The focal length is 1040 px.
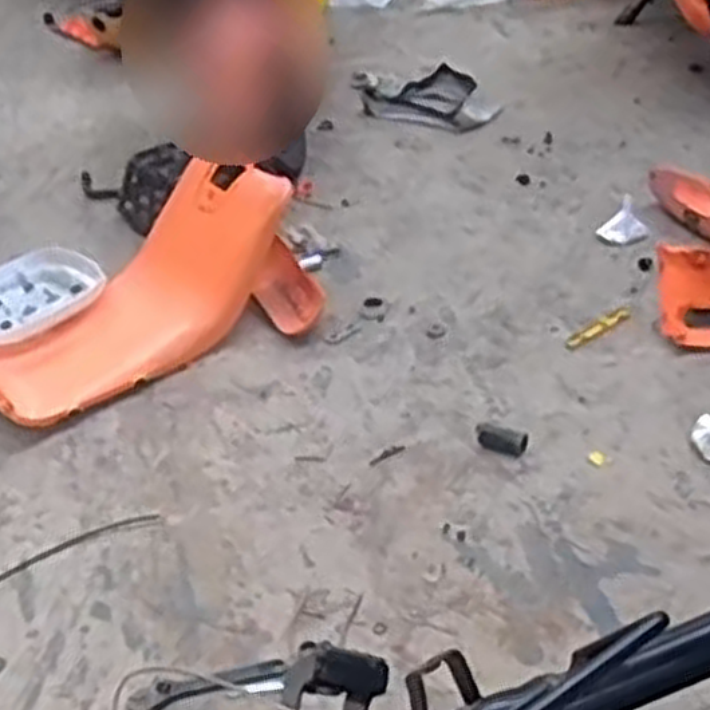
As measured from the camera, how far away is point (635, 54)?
276.0 centimetres

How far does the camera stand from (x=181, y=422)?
5.738 ft

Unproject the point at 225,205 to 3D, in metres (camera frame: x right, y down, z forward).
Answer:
(-0.229, -0.266, 1.924)

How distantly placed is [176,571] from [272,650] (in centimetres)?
21.4

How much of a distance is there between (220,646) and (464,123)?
1524mm

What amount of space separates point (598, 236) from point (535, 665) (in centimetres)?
103.5

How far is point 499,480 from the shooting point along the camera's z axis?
4.954 ft

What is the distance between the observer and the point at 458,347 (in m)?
1.805

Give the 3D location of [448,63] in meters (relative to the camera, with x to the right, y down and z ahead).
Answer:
(0.242, -0.742, 2.716)

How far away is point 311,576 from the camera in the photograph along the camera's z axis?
1.421 m

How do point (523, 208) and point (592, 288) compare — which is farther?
point (523, 208)

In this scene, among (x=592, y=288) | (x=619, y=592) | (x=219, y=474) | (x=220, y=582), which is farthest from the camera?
(x=592, y=288)

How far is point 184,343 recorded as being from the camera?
6.085 feet

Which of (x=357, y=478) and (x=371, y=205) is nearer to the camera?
(x=357, y=478)

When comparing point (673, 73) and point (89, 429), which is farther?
point (673, 73)

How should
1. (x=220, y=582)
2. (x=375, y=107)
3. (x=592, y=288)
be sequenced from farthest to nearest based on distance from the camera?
(x=375, y=107)
(x=592, y=288)
(x=220, y=582)

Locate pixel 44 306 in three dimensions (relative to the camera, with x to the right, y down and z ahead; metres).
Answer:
(-0.558, -0.085, 1.953)

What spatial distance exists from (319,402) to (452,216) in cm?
61.6

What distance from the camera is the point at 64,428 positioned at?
5.815 ft

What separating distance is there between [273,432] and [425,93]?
1.271 meters

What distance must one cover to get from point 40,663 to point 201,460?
41.1 centimetres

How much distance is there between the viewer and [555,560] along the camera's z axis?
1.361 metres

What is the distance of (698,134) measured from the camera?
232.8 cm
